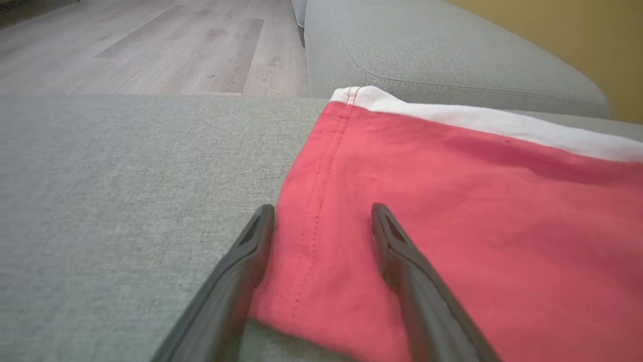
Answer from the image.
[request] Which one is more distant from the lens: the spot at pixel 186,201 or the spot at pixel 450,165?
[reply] spot at pixel 450,165
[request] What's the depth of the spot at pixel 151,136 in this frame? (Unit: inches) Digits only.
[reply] 5.6
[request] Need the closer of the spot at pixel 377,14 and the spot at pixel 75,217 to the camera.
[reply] spot at pixel 75,217
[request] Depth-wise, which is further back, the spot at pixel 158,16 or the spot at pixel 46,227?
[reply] spot at pixel 158,16
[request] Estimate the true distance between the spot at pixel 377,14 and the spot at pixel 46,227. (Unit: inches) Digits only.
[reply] 26.9
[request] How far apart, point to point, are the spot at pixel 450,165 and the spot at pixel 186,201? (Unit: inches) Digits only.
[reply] 5.6
